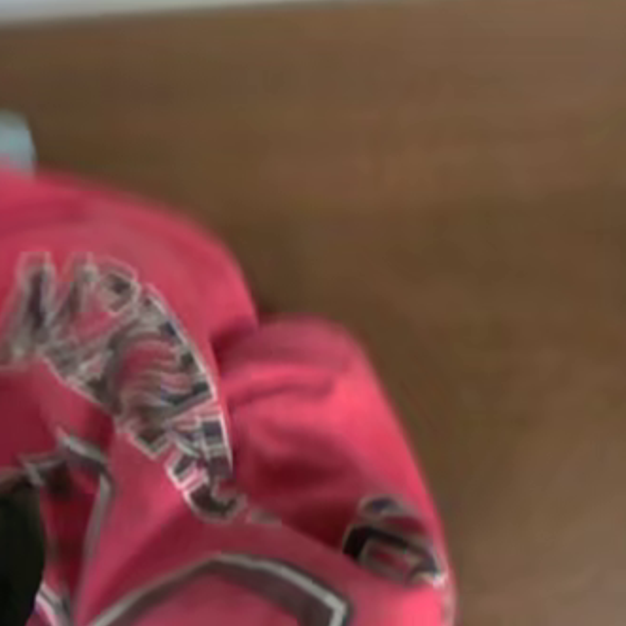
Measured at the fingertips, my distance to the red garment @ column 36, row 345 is 6.5 in.
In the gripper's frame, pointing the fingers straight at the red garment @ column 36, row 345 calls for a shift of 4.3 in left and 1.6 in down.
